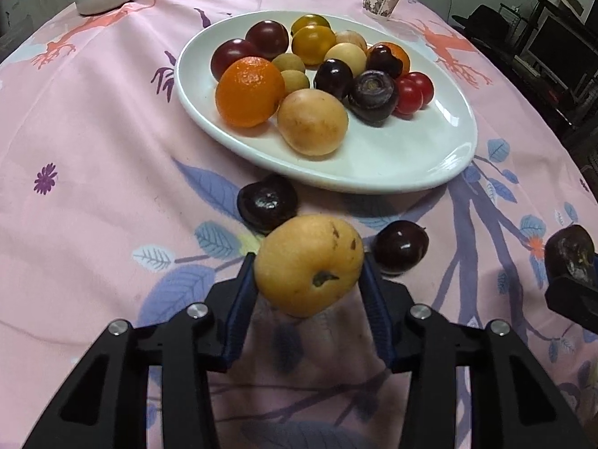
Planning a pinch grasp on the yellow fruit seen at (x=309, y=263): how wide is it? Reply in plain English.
Around 4.4 cm across.
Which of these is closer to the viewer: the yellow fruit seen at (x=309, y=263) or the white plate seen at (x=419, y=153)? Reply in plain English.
The yellow fruit sits closer.
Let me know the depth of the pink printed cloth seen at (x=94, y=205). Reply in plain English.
Roughly 13.2 cm.
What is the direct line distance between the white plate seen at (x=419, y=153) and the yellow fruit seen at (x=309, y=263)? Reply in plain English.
They're about 14.7 cm apart.
